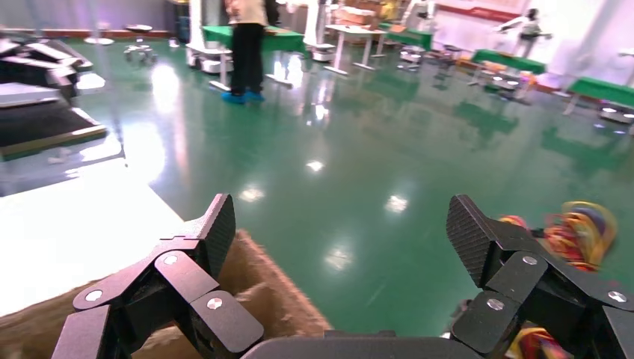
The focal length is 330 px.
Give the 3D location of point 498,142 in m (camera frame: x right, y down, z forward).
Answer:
(2.036, -0.465, 3.695)

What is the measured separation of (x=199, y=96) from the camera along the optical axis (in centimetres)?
362.1

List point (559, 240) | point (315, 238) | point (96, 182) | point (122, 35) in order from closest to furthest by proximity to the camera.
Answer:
1. point (559, 240)
2. point (96, 182)
3. point (315, 238)
4. point (122, 35)

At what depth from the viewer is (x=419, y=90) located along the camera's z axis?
5070 mm

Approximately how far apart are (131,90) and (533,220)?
4055mm

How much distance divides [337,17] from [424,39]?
6.374 feet

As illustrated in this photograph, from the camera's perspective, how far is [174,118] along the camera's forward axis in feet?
10.04

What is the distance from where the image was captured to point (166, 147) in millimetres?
2592

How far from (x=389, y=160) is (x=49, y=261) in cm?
252.6

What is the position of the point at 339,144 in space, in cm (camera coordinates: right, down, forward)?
(18.9, -36.0, 304.7)

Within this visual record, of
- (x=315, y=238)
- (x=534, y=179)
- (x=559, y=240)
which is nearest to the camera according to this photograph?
(x=559, y=240)

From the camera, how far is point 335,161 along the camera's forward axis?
276.9 centimetres

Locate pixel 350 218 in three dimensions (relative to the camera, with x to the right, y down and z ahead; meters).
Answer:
(0.200, 0.230, 2.124)

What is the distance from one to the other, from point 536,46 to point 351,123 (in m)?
4.89

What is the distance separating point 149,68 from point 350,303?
416.7 centimetres

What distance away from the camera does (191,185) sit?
7.241 feet

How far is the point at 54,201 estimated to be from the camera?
0.92 meters

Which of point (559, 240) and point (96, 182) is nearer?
point (559, 240)

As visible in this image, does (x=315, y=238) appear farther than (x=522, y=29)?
No

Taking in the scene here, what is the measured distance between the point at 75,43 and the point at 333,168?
4.68 meters

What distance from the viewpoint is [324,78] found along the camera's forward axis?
4.93 meters

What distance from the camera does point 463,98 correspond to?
508.0 cm

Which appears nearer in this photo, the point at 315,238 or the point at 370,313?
the point at 370,313
